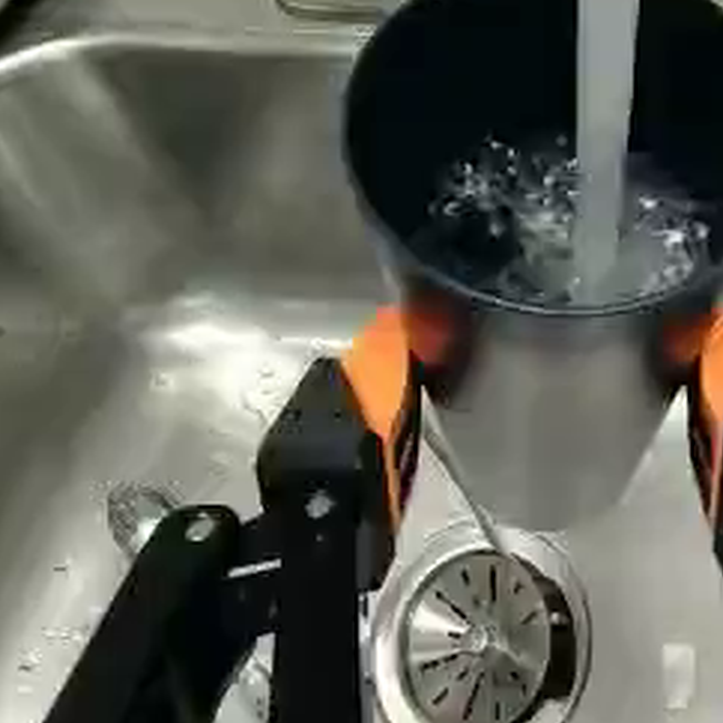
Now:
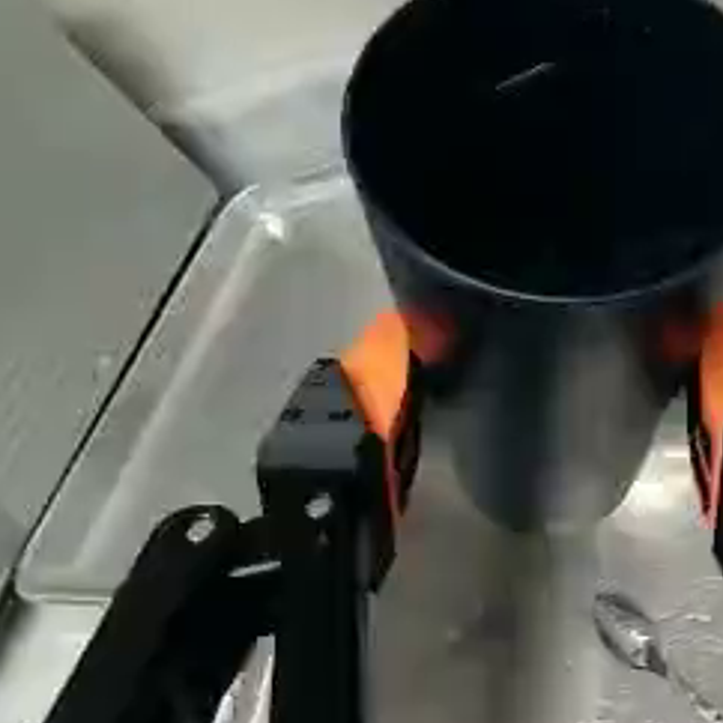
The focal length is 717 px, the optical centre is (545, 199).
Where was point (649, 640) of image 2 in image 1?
hidden
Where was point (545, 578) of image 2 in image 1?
[66, 460]
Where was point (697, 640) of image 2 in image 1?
hidden
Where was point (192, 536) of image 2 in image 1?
on the gripper
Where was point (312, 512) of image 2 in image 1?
on the gripper
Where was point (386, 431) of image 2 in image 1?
on the gripper
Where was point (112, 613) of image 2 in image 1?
on the gripper
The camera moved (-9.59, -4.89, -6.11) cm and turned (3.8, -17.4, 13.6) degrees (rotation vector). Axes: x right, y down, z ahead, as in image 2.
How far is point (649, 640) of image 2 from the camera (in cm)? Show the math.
In image 1: hidden, so can't triangulate
Depth ≈ 47.3 cm
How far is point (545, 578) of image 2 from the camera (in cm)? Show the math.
In image 1: (66, 460)
Lens distortion: small
Corrected for the turn = (66, 460) rotated by (-3.8, 17.4, -13.6) degrees = (393, 551)
Disparity in x = 393 - 545 = -152 px
Pixels from centre = 393 - 545 = -152 px
Depth = (focal length × move right - pixels from centre × move ahead) / disparity = (717 × (-9.59) - (-152) × (-6.11)) / (-152) = (-6876.03 - 928.72) / (-152) = -7804.75 / (-152) = 51.3 cm
